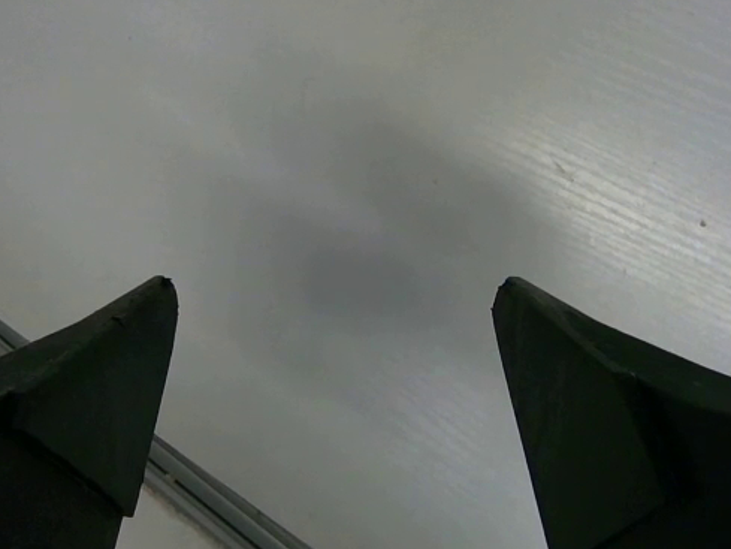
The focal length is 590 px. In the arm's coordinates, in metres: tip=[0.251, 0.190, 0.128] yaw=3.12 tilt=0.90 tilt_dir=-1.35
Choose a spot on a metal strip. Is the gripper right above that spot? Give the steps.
Metal strip: at (196, 495)
Going straight down, the gripper lands at: (423, 250)
Error right in the image ≈ -0.128 m
Error up in the image ≈ -0.138 m
Image right, in the arm's axes = (cos(yaw), sin(yaw)) = (cos(3.12), sin(3.12)) = (-1.000, 0.022)
Image up, in the arm's axes = (-sin(yaw), cos(yaw)) = (-0.022, -1.000)
Move = error right × image right + error up × image up = -0.128 × (-1.000, 0.022) + (-0.138) × (-0.022, -1.000) = (0.131, 0.135) m
Goal = tip + move = (0.251, 0.190) + (0.131, 0.135) = (0.382, 0.325) m
Distance to move = √(0.131² + 0.135²) = 0.188 m
Lined up (within 0.02 m)? 0.188 ≥ 0.02, so no
